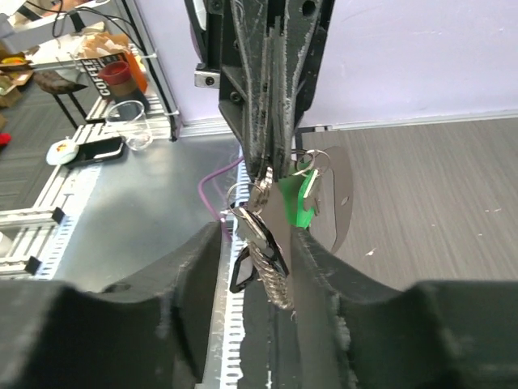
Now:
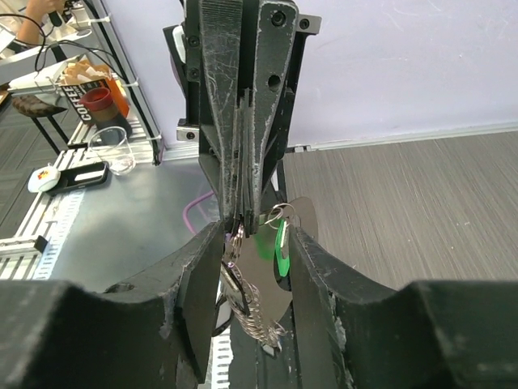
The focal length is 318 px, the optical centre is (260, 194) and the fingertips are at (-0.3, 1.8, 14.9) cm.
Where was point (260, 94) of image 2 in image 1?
[292, 22]
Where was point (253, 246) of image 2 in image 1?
[280, 197]
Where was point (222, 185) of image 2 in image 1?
[248, 124]
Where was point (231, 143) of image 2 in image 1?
[259, 75]
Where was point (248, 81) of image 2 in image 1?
[279, 8]
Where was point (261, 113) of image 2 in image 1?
[294, 43]
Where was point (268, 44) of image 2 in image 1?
out of view
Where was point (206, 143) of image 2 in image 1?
[228, 86]
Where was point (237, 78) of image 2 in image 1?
[267, 2]
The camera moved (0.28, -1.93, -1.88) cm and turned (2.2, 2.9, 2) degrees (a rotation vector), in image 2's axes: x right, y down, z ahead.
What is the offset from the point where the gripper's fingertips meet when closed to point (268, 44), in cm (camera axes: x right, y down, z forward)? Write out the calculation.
Match in image 1: out of view, so can't triangulate
Depth by eye ≈ 16.7 cm
Right of the camera = (x - centre x) · depth / focal length = (268 - 260) · 16.7 / 318 = 0.4 cm
Down from the camera = (y - centre y) · depth / focal length = (44 - 194) · 16.7 / 318 = -7.9 cm
From the fingertips = (right, down, depth) - fingertips = (0.4, -7.9, 16.7) - (-0.3, 1.8, 14.9) = (0.7, -9.7, 1.8) cm
If I closed now, would that point be between the fingertips? no
